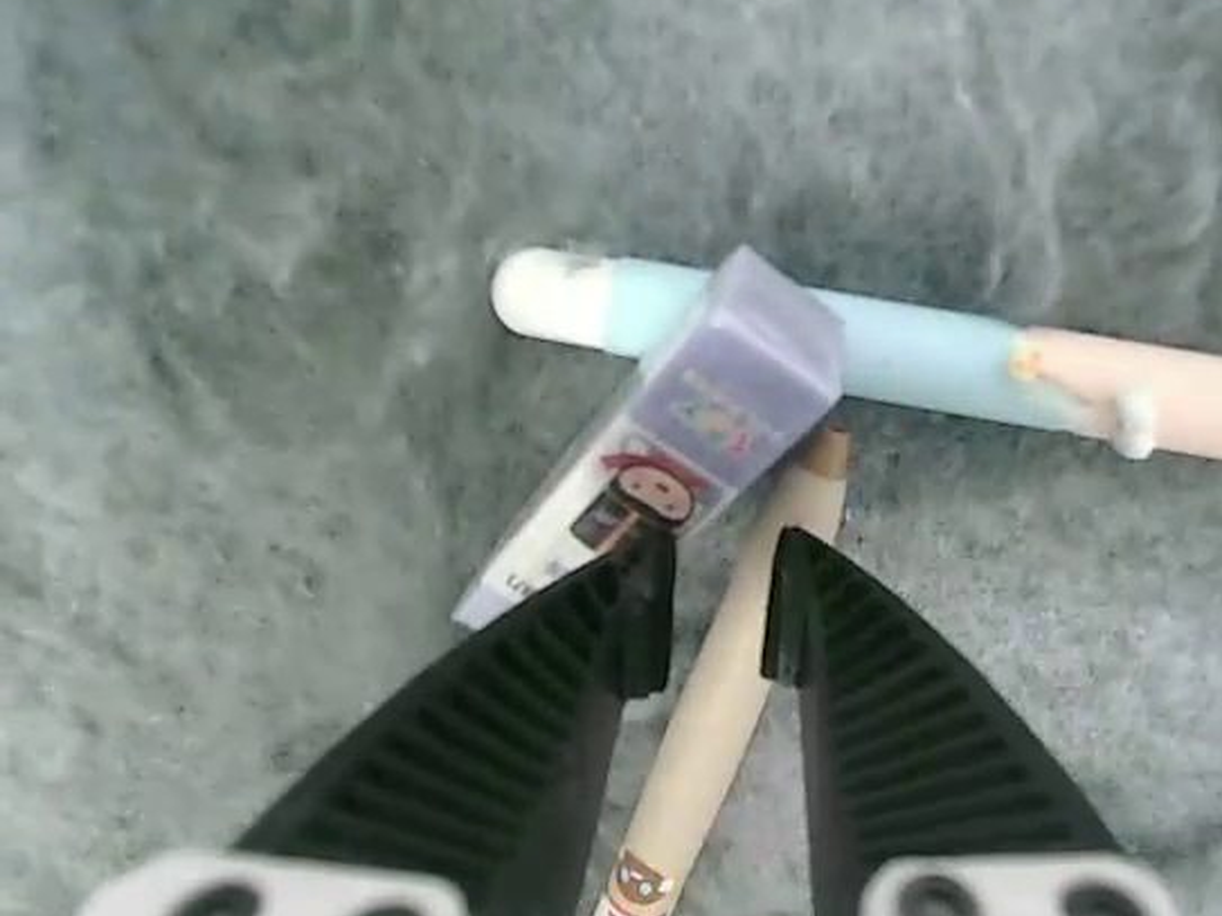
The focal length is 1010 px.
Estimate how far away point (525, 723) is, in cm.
9.9
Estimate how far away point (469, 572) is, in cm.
15.0
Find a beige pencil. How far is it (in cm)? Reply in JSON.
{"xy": [732, 692], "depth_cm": 14.4}
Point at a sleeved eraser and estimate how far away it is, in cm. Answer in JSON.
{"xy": [678, 421], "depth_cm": 12.5}
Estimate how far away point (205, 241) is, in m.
0.137
